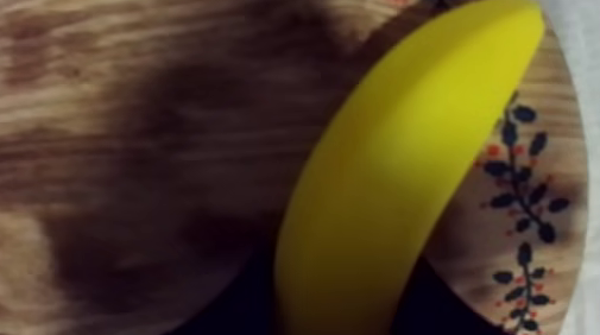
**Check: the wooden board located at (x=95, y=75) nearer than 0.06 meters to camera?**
nope

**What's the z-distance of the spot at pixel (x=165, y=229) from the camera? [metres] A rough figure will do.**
~0.13 meters

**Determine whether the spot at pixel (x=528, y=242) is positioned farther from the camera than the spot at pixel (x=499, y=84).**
yep

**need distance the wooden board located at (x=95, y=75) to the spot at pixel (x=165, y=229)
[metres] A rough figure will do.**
~0.05 meters

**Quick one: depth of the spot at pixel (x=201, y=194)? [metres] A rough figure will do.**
~0.12 meters

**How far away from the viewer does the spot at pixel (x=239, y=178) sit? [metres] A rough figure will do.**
~0.12 meters

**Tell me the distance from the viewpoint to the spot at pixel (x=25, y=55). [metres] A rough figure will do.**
~0.11 meters

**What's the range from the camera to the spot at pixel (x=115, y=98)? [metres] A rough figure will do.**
~0.11 meters

